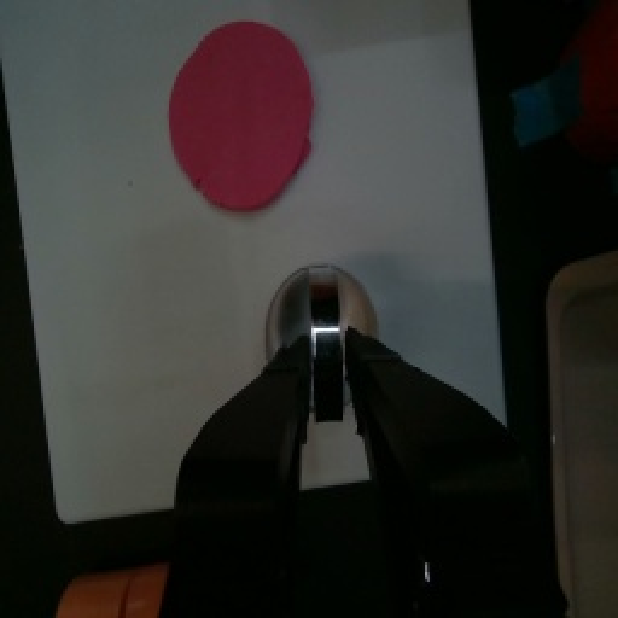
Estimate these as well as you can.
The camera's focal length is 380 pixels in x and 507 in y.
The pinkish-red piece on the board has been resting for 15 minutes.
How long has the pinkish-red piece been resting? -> It has been resting for 15 minutes.
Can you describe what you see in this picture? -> My dark gripper is holding a shiny metal tool over a white board that has a flat, pinkish-red, dough-like oval on it, with an orange object and the edge of a pale tray nearby on a dark surface.
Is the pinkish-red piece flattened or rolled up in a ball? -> Flattened
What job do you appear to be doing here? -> I seem to be working a piece of dough-like material with a metal tool.
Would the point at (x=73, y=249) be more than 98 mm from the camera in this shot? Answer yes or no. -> yes
